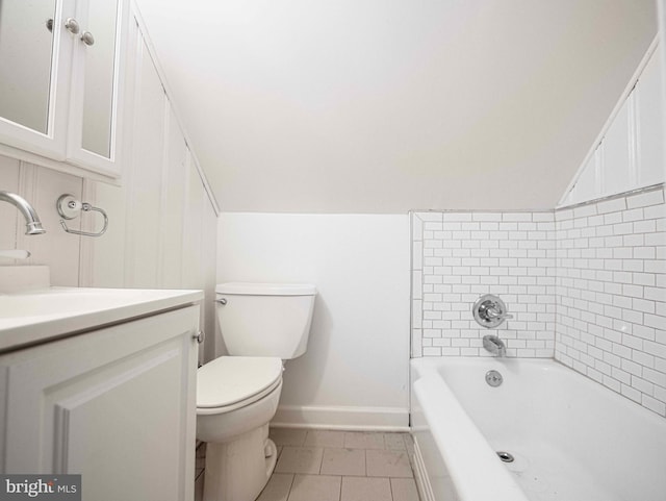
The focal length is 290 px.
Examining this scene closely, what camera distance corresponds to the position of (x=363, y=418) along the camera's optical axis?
1612mm

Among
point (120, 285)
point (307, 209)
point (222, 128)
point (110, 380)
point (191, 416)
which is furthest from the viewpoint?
point (307, 209)

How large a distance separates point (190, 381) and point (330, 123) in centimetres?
115

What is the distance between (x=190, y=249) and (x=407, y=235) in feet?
3.80

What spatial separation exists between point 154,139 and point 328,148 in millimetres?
746

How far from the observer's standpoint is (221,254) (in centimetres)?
168

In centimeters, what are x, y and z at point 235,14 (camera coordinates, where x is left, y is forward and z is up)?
(36, 108, 89)

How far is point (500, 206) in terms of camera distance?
156cm

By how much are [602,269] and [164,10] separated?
2.05 metres

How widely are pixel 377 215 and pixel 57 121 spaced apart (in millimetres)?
1334

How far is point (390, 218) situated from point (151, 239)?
1.18 metres

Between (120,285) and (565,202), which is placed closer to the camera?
(120,285)

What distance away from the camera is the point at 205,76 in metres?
1.22

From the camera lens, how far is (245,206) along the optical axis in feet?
5.42

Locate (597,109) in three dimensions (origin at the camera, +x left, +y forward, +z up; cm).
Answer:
(-110, 119, 58)

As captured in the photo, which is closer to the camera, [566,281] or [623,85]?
[623,85]

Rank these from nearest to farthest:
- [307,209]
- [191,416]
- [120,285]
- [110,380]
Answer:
[110,380], [191,416], [120,285], [307,209]

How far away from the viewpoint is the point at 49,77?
2.41 ft

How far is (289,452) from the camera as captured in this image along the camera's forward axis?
55.3 inches

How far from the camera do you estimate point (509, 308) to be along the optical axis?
61.1 inches

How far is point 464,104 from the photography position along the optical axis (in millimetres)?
1229

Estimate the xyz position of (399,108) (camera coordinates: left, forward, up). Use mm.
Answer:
(-291, 1263, 623)
